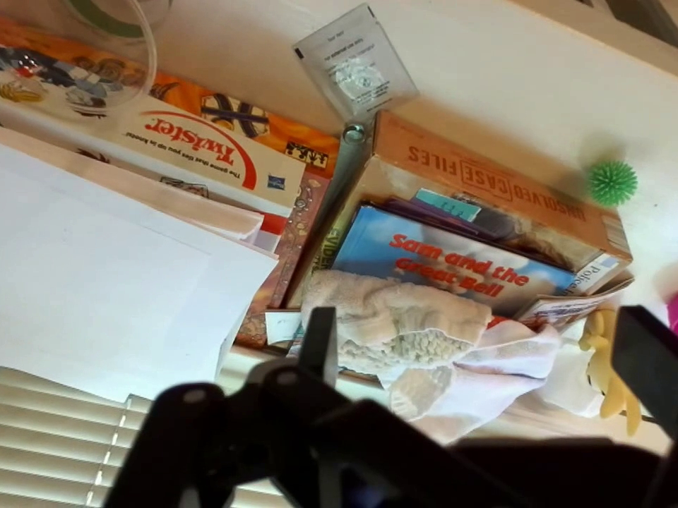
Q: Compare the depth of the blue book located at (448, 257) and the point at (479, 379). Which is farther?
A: The point at (479, 379)
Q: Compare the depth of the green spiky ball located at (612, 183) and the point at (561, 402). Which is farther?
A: The point at (561, 402)
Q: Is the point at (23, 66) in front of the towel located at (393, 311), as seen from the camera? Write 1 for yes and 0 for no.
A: 1
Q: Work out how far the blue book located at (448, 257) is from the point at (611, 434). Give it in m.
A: 0.437 metres
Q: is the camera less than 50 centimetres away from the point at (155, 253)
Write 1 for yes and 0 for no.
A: 1
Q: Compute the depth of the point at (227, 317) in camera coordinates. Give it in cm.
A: 43.4 centimetres
